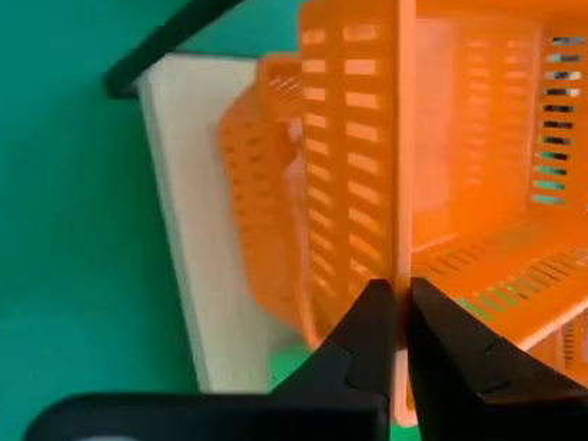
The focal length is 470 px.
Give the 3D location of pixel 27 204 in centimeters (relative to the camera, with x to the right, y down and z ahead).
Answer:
(-11.0, -0.7, 20.8)

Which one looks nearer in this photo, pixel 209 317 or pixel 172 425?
pixel 172 425

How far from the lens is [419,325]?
0.083 m

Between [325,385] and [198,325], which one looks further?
[198,325]

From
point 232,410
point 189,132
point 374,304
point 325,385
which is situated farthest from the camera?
point 189,132

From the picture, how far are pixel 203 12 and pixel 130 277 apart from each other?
131 millimetres

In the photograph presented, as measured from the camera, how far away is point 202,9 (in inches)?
6.05

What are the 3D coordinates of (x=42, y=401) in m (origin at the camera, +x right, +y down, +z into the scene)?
(-0.105, 0.076, 0.208)

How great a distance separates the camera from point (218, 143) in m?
0.209

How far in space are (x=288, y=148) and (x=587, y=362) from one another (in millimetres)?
553

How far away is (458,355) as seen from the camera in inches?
2.59

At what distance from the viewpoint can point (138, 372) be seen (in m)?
0.232

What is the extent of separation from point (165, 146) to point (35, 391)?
0.115 m

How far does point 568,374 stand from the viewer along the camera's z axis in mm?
516

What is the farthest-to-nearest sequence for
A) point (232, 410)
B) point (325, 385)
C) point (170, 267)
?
1. point (170, 267)
2. point (325, 385)
3. point (232, 410)

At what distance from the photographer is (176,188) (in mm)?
202

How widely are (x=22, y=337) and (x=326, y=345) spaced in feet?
0.586

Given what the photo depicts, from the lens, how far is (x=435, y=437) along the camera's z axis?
2.95 inches

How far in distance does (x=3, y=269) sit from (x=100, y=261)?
3.7 cm

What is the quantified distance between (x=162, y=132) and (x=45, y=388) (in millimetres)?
119

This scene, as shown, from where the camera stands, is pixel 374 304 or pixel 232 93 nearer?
pixel 374 304

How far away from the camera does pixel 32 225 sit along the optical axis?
209 millimetres

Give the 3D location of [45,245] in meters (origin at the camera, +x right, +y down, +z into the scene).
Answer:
(-0.105, 0.011, 0.211)
